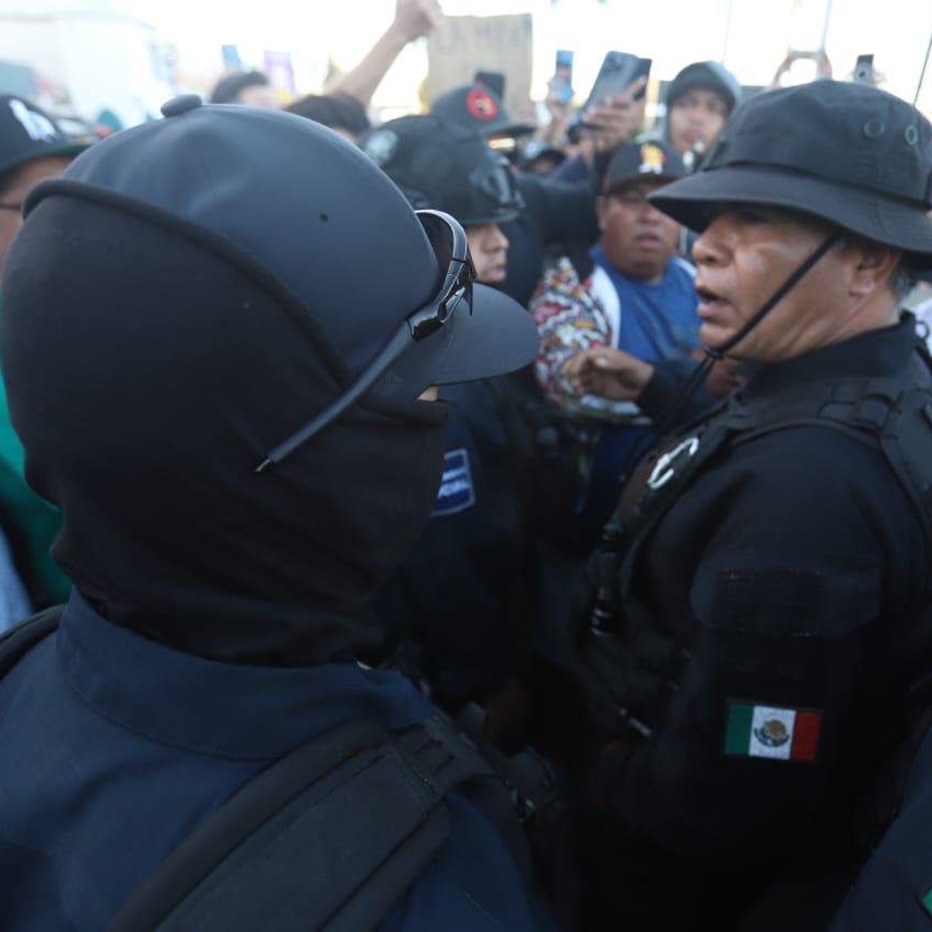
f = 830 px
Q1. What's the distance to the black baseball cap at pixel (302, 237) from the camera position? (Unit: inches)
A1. 16.2in

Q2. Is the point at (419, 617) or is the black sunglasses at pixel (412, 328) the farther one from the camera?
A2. The point at (419, 617)

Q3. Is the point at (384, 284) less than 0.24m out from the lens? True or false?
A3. False

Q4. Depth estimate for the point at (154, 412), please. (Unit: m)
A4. 0.386m

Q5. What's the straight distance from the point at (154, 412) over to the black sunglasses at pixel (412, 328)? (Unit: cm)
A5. 14.2cm

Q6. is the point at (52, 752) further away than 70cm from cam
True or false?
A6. False

